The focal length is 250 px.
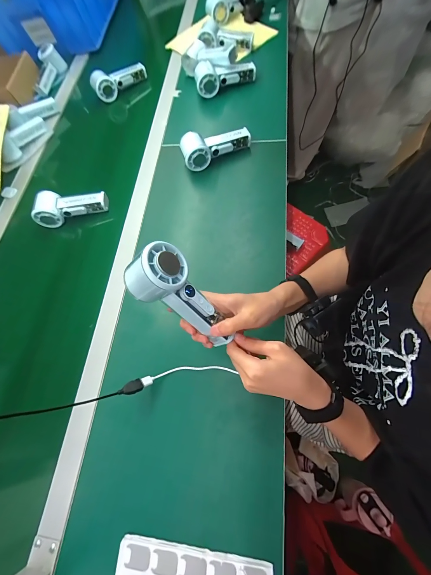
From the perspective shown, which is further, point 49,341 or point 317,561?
point 49,341

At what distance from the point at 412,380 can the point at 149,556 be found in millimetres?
388

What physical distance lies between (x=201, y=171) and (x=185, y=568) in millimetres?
669

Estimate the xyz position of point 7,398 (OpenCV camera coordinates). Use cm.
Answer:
(-50.1, 26.8, 60.1)

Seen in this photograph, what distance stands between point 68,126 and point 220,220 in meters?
0.69

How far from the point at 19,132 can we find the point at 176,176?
481 mm

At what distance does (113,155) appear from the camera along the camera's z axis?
3.005 ft

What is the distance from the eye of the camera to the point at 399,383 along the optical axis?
0.27m

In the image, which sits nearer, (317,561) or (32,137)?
(317,561)

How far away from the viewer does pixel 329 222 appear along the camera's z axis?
1.33m

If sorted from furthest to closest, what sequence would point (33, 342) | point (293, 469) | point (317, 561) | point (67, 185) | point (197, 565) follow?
point (67, 185) → point (293, 469) → point (33, 342) → point (317, 561) → point (197, 565)

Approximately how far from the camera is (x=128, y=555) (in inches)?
12.75

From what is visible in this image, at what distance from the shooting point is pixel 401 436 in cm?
27.2

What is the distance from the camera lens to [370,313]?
342 millimetres

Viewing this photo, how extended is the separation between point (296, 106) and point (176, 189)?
2.492ft

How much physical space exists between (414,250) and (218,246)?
31.2cm

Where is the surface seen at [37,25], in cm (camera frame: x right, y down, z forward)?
(-58.5, -85.9, 82.0)

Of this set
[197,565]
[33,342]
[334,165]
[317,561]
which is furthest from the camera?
[334,165]

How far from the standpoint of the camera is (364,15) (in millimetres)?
720

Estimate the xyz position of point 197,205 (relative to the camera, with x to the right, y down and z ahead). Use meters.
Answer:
(-0.039, -0.179, 0.544)

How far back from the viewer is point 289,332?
57.5cm

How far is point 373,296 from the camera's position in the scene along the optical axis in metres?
0.34
